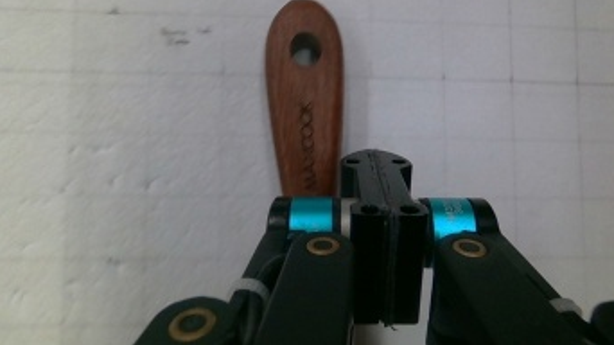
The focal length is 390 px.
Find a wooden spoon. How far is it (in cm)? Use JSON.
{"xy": [304, 44], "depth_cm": 12.0}
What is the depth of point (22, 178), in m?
0.12
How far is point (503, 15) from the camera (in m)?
0.13
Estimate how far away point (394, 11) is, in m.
0.13
